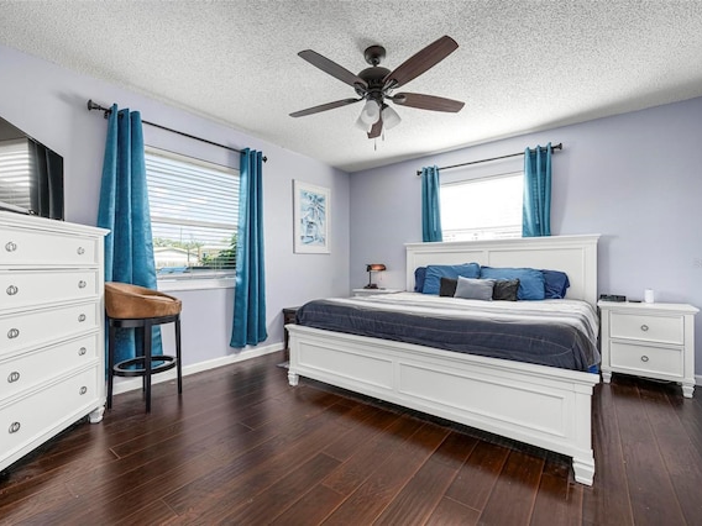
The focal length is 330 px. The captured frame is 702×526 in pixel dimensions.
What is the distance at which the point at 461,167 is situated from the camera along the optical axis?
442cm

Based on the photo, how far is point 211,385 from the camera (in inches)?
118

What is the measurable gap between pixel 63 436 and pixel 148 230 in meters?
1.61

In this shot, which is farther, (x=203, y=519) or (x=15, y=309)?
(x=15, y=309)

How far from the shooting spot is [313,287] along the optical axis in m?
4.88

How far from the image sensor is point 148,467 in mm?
1758

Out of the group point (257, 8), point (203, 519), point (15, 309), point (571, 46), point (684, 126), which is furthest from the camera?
point (684, 126)

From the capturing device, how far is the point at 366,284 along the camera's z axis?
5345mm

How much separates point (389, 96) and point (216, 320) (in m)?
2.77

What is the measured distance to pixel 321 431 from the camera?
2.17 metres

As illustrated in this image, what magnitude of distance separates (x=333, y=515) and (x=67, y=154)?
3.10m

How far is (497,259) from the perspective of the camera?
4006 mm

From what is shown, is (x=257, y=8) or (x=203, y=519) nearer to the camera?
(x=203, y=519)

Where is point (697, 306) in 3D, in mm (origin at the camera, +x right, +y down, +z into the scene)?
(3118, 395, 3093)

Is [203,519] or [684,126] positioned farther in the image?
[684,126]

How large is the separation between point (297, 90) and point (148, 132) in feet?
4.72

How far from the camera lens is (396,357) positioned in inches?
95.4

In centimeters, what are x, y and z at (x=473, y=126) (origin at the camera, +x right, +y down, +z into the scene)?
(135, -151, 373)

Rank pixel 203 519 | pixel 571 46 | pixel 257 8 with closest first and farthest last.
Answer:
pixel 203 519 → pixel 257 8 → pixel 571 46

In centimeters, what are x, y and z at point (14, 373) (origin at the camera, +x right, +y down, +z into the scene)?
(-170, 56, 164)

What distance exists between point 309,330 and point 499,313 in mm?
1538

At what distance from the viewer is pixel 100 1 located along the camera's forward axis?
1.88 meters

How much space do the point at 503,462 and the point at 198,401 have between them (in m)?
2.20
